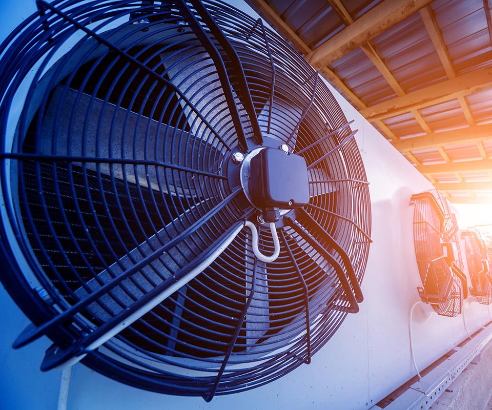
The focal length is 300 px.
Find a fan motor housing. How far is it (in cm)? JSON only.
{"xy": [279, 180], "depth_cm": 44.9}
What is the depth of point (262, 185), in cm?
44.1
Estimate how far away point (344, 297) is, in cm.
59.7
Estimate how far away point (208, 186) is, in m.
0.447
